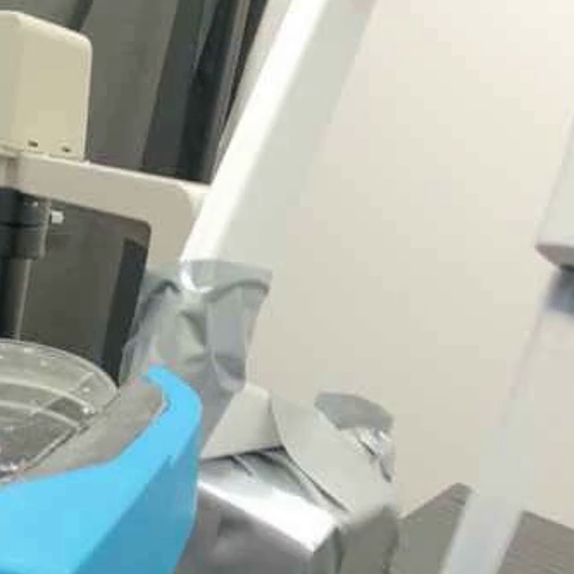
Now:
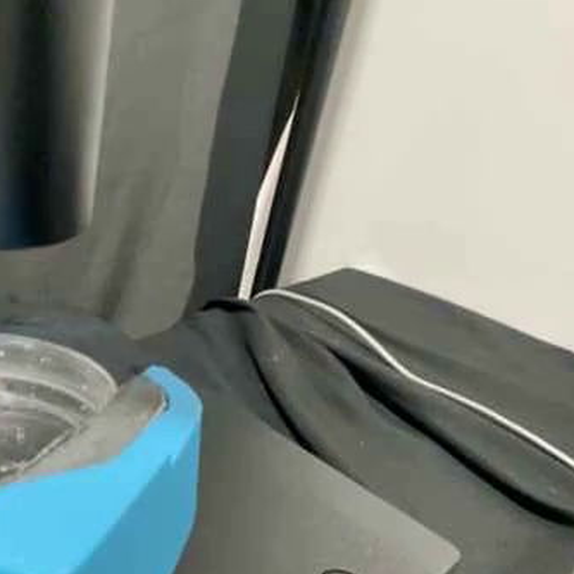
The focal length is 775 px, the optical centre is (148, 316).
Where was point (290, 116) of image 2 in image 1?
hidden
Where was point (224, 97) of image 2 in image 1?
[111, 311]
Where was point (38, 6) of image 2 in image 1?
out of view
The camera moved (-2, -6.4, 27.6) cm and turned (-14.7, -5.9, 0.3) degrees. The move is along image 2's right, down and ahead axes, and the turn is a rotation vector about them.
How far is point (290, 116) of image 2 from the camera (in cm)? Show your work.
In image 1: hidden, so can't triangulate
Depth by eye ~ 84.6 cm
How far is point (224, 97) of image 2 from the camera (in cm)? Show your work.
In image 1: (111, 311)
Lens distortion: small
With the camera's turn undone = (111, 311) rotated by (14.7, 5.9, -0.3) degrees = (191, 107)
Disparity in x = 191 - 224 = -33 px
Pixels from centre = 191 - 148 = 43 px
Depth = (focal length * move right - pixels from centre * move ahead) / disparity = (775 * (-2) - 43 * 27.6) / (-33) = (-1550 - 1186.8) / (-33) = -2736.8 / (-33) = 82.9 cm
